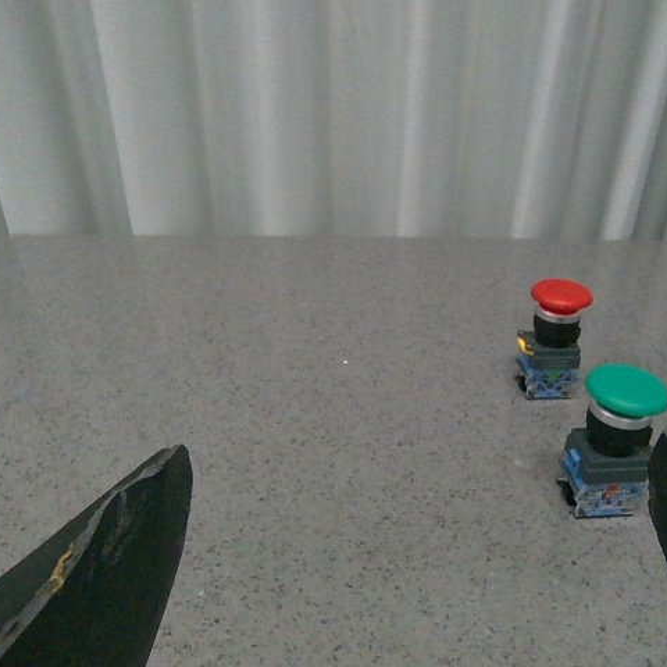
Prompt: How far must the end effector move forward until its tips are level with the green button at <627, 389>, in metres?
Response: I'd say 0.135 m.

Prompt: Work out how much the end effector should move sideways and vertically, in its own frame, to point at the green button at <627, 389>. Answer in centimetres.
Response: Go 11.6 cm right and 8.2 cm down.

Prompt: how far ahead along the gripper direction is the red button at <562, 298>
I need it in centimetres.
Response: That'd be 23.4 cm.

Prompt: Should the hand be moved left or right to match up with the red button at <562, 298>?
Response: Looks like right.

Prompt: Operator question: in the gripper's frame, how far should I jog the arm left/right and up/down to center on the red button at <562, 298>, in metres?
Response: Move 0.117 m right and 0.083 m down.

